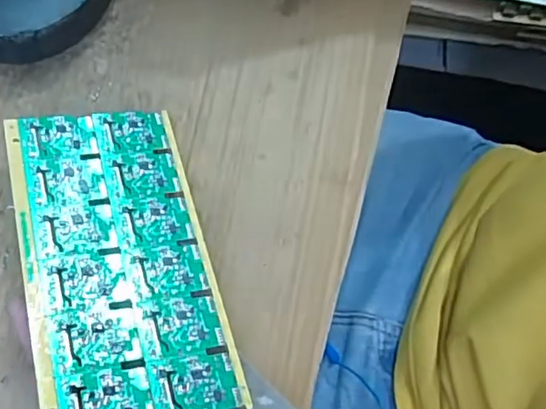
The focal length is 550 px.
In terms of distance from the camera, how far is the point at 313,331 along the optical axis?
1.038ft

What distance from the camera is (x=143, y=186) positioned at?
300 mm

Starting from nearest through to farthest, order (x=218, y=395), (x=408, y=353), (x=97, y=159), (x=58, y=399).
(x=58, y=399)
(x=218, y=395)
(x=97, y=159)
(x=408, y=353)

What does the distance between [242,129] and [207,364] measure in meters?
0.146

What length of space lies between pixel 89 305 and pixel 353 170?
0.175 m

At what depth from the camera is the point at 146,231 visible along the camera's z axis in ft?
0.942

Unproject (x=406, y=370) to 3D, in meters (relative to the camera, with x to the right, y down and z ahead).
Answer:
(0.101, 0.135, 0.478)

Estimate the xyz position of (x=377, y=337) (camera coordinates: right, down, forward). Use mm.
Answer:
(82, 113, 493)

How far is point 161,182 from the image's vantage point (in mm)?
305

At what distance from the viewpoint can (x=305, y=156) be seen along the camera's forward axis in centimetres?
34.3

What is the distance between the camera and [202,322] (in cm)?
27.1

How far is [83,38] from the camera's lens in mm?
346

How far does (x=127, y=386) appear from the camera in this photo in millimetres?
241

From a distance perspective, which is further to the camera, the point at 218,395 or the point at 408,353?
the point at 408,353

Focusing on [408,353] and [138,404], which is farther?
[408,353]

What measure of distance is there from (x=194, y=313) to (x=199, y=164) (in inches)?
3.88

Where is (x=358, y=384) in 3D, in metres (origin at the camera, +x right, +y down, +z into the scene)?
(0.065, 0.149, 0.477)

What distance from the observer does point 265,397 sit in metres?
0.270

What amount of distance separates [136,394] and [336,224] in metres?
0.155

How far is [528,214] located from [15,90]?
325 millimetres

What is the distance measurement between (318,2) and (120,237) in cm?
20.4

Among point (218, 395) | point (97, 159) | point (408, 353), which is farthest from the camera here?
point (408, 353)

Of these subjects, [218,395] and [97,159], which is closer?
[218,395]
